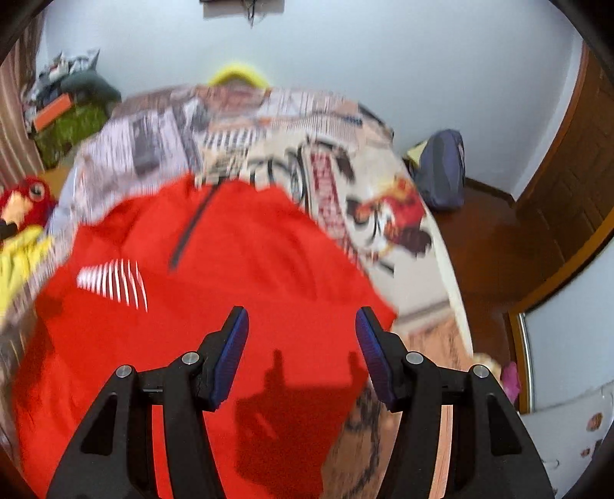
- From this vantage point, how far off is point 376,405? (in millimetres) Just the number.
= 188
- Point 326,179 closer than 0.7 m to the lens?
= yes
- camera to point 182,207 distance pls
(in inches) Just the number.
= 10.6
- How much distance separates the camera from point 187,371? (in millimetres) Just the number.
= 66
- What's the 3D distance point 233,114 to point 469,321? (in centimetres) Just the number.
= 111.4
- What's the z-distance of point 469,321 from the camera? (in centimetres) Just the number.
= 78.6
